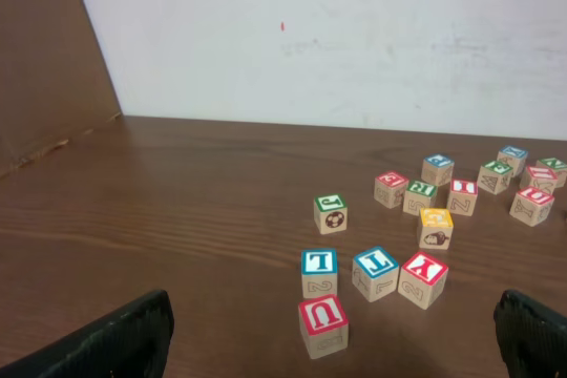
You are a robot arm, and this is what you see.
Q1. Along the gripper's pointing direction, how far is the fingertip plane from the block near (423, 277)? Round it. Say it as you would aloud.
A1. fifteen centimetres

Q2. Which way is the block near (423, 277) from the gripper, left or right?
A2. right

